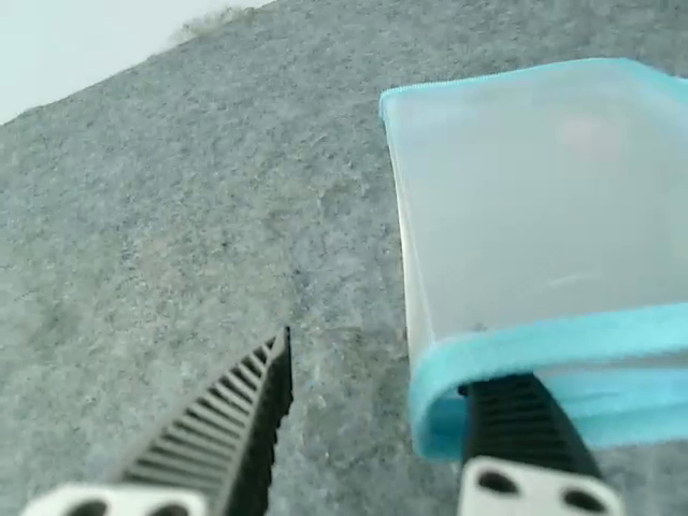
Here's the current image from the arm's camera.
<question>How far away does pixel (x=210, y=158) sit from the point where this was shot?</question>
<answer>Looks like 0.271 metres.</answer>
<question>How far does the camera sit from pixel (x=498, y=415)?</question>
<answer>About 0.093 metres from the camera.</answer>
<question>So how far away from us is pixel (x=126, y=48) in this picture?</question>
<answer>Somewhere near 0.334 metres.</answer>
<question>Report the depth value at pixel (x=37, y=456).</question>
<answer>It's 0.202 metres away.</answer>
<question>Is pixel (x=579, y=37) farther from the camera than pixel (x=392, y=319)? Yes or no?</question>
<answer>Yes</answer>
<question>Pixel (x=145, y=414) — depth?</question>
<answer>About 0.201 metres.</answer>
